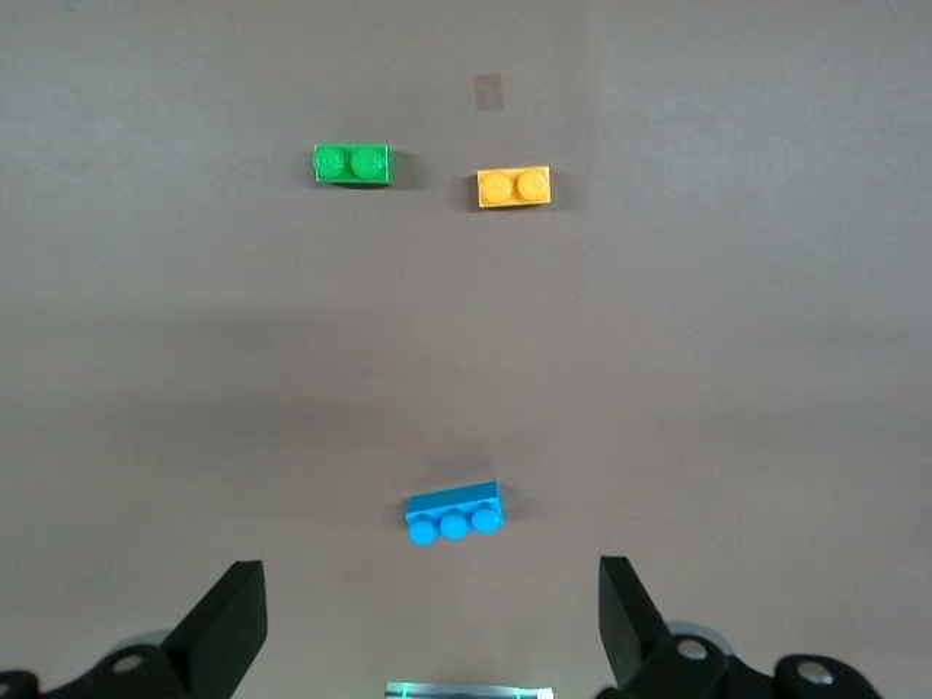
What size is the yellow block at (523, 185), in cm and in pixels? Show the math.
True span ≈ 6.1 cm
Edges: (477, 189), (550, 184)
Span in the image = √((550 − 477)² + (189 − 184)²) = 73 px
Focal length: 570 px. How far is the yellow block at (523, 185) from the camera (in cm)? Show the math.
Distance from the camera = focal length × true span ÷ span in the image = 570 × 6.1 ÷ 73 = 47.6 cm
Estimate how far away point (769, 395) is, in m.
0.566
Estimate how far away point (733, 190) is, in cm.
52.1
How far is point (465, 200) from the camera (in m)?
0.526
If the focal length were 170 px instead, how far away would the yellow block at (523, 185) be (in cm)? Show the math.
Distance from the camera = focal length × true span ÷ span in the image = 170 × 6.1 ÷ 73 = 14.2 cm
